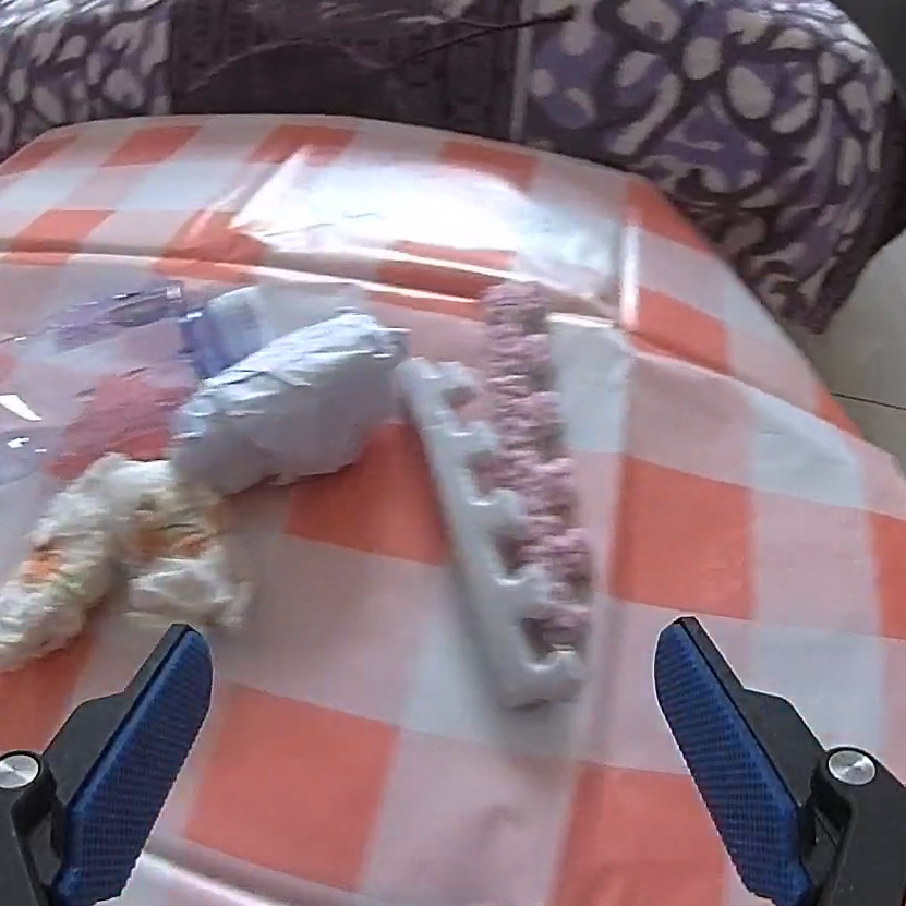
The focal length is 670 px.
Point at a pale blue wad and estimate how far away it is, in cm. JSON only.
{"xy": [282, 405], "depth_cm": 21.6}
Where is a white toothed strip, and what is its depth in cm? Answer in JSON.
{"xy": [490, 545], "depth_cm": 21.5}
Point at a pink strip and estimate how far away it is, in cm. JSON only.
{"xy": [535, 405], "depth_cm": 25.0}
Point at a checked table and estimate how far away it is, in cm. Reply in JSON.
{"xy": [402, 783], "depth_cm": 18.9}
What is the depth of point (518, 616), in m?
0.203
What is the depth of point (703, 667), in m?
0.097
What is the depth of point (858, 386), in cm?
62.5
